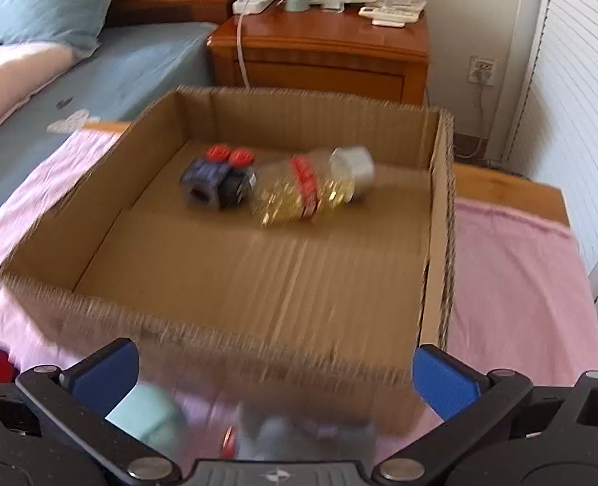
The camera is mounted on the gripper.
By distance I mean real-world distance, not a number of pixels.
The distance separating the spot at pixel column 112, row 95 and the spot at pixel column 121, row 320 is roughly 66.0cm.
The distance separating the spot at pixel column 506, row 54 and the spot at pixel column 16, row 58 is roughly 127.0cm.
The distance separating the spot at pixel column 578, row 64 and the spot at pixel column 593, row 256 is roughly 41.9cm.
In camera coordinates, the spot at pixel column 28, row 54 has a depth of 70.9cm.
